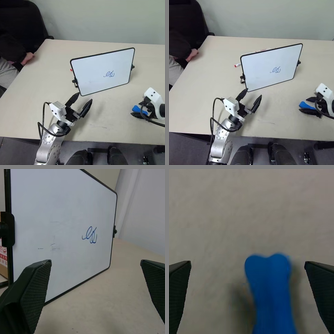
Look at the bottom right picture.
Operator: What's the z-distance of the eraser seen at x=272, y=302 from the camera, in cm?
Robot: 11.3 cm.
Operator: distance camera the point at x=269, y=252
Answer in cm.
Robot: 14.4 cm.
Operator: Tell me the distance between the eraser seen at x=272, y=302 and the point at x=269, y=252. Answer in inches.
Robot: 1.8 in.
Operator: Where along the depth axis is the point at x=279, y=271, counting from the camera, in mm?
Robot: 125 mm.
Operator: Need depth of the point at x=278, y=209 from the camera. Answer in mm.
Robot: 159 mm.
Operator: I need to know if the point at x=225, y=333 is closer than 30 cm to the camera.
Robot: Yes.
